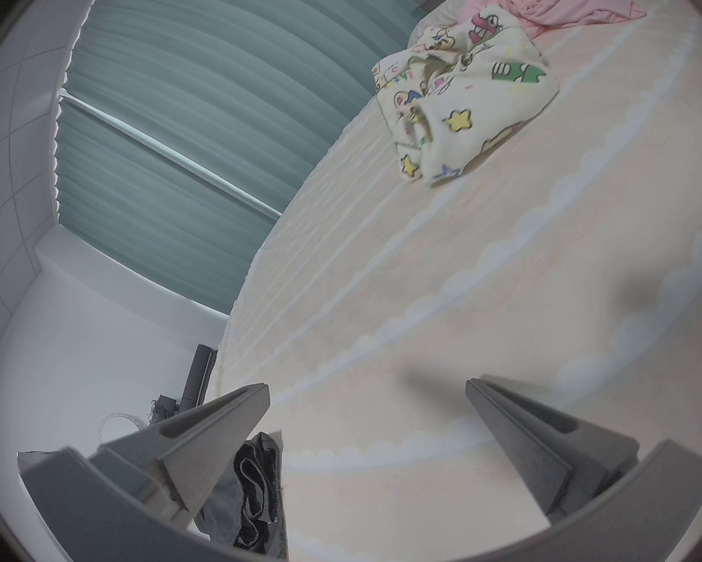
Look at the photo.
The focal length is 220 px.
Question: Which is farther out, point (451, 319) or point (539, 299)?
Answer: point (451, 319)

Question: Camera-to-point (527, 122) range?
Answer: 4.5 in

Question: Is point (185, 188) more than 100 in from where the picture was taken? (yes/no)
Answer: no

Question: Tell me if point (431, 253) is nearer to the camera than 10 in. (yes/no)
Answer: yes

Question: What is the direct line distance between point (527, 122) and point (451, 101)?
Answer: 2.5 in

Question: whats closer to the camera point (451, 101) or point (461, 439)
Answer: point (461, 439)

